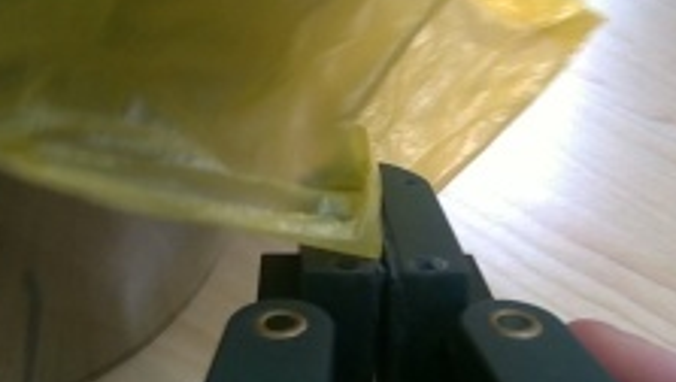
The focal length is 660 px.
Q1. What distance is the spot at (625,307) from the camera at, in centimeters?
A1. The depth is 19.5 cm.

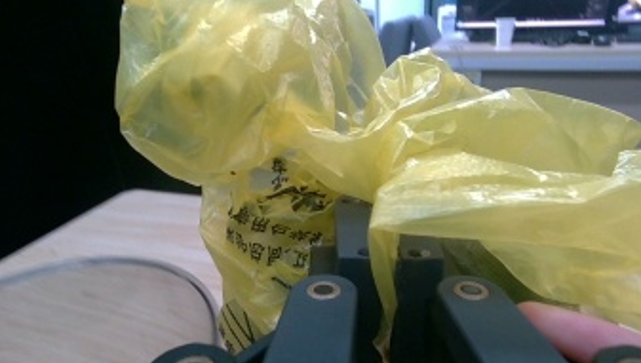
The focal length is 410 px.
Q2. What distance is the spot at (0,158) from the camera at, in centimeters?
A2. The depth is 105.5 cm.

